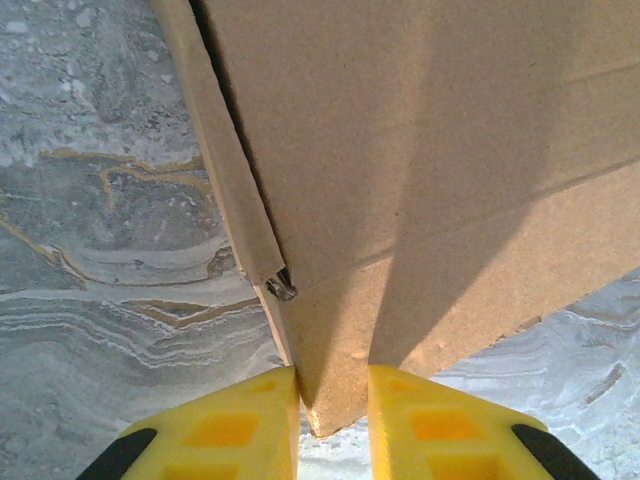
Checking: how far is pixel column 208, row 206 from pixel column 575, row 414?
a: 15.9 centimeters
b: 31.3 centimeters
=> a: 15.9 centimeters
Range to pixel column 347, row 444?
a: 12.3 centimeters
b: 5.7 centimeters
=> a: 12.3 centimeters
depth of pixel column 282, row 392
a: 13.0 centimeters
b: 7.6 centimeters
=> b: 7.6 centimeters
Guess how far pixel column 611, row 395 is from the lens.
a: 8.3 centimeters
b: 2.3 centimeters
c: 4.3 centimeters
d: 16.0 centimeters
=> d: 16.0 centimeters
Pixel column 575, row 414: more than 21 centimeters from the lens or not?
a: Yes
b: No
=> b: No
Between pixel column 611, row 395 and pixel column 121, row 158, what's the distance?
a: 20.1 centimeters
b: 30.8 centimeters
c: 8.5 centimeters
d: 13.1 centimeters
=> a: 20.1 centimeters
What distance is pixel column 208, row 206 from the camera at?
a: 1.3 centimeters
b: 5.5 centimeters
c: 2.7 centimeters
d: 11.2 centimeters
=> d: 11.2 centimeters
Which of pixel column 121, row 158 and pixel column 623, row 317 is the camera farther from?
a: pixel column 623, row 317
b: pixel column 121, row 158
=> a: pixel column 623, row 317
